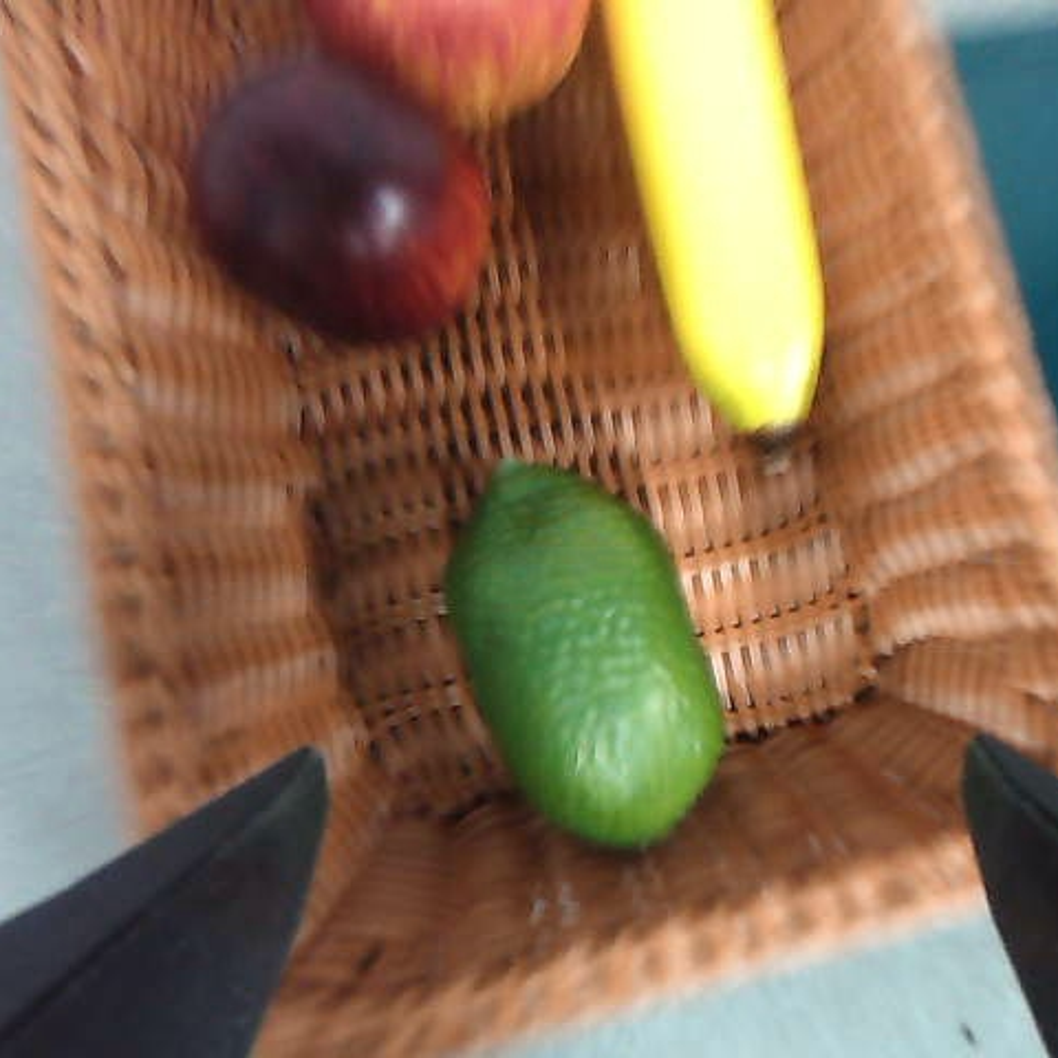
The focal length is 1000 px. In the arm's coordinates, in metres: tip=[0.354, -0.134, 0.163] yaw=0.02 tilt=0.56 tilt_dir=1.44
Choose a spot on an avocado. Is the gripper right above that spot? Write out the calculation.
Avocado: at (583, 651)
Where the gripper would land: (618, 755)
Error right in the image ≈ -0.008 m
Error up in the image ≈ 0.021 m
Image right, in the arm's axes = (cos(yaw), sin(yaw)) = (cos(0.02), sin(0.02)) = (1.000, 0.020)
Image up, in the arm's axes = (-sin(yaw), cos(yaw)) = (-0.020, 1.000)
Move = error right * image right + error up * image up = -0.008 * (1.000, 0.020) + 0.021 * (-0.020, 1.000) = (-0.008, 0.021) m
Target = tip + move = (0.354, -0.134) + (-0.008, 0.021) = (0.346, -0.113) m
Length of the move = sqrt((-0.008)^2 + 0.021^2) = 0.022 m
Lined up (within 0.02 m)? 0.022 >= 0.02, so no
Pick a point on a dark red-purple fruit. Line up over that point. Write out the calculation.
Dark red-purple fruit: at (340, 195)
Where the gripper would land: (618, 755)
Error right in the image ≈ -0.058 m
Error up in the image ≈ 0.112 m
Image right, in the arm's axes = (cos(yaw), sin(yaw)) = (cos(0.02), sin(0.02)) = (1.000, 0.020)
Image up, in the arm's axes = (-sin(yaw), cos(yaw)) = (-0.020, 1.000)
Move = error right * image right + error up * image up = -0.058 * (1.000, 0.020) + 0.112 * (-0.020, 1.000) = (-0.060, 0.111) m
Target = tip + move = (0.354, -0.134) + (-0.060, 0.111) = (0.294, -0.023) m
Length of the move = sqrt((-0.060)^2 + 0.111^2) = 0.126 m
Lined up already (within 0.02 m)? 0.126 >= 0.02, so no
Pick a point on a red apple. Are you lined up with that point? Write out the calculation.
Red apple: at (457, 42)
Where the gripper would land: (618, 755)
Error right in the image ≈ -0.036 m
Error up in the image ≈ 0.151 m
Image right, in the arm's axes = (cos(yaw), sin(yaw)) = (cos(0.02), sin(0.02)) = (1.000, 0.020)
Image up, in the arm's axes = (-sin(yaw), cos(yaw)) = (-0.020, 1.000)
Move = error right * image right + error up * image up = -0.036 * (1.000, 0.020) + 0.151 * (-0.020, 1.000) = (-0.039, 0.150) m
Target = tip + move = (0.354, -0.134) + (-0.039, 0.150) = (0.315, 0.016) m
Length of the move = sqrt((-0.039)^2 + 0.150^2) = 0.155 m
Lined up (within 0.02 m)? 0.155 >= 0.02, so no
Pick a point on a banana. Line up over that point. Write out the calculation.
Banana: at (717, 208)
Where the gripper would land: (618, 755)
Error right in the image ≈ 0.024 m
Error up in the image ≈ 0.127 m
Image right, in the arm's axes = (cos(yaw), sin(yaw)) = (cos(0.02), sin(0.02)) = (1.000, 0.020)
Image up, in the arm's axes = (-sin(yaw), cos(yaw)) = (-0.020, 1.000)
Move = error right * image right + error up * image up = 0.024 * (1.000, 0.020) + 0.127 * (-0.020, 1.000) = (0.021, 0.127) m
Target = tip + move = (0.354, -0.134) + (0.021, 0.127) = (0.375, -0.007) m
Length of the move = sqrt(0.021^2 + 0.127^2) = 0.129 m
Lined up already (within 0.02 m)? 0.129 >= 0.02, so no
